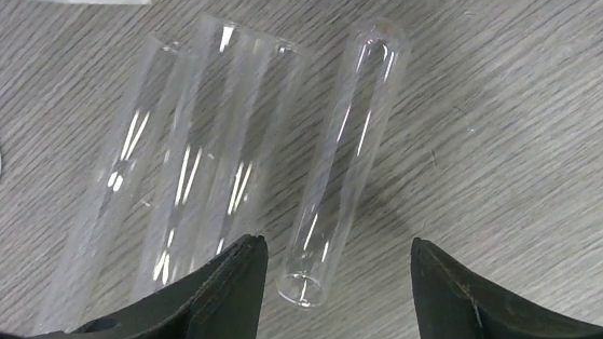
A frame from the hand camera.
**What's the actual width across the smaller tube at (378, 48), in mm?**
That'd be about 20 mm.

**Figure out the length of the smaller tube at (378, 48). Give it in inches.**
About 4.4 in, I think.

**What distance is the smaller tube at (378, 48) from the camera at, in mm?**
Roughly 139 mm from the viewpoint.

